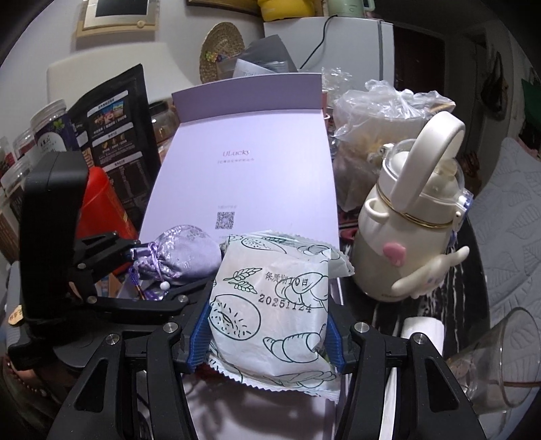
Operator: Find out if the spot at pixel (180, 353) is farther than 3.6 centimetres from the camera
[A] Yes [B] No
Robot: [A] Yes
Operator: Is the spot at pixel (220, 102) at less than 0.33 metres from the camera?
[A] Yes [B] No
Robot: [A] Yes
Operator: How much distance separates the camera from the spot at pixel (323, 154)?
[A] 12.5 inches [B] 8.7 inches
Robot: [B] 8.7 inches
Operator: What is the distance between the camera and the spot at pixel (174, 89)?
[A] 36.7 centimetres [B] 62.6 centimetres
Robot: [A] 36.7 centimetres
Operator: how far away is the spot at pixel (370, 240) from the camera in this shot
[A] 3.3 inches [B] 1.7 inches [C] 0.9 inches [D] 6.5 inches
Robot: [D] 6.5 inches
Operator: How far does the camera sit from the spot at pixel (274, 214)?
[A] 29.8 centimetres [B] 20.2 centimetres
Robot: [B] 20.2 centimetres
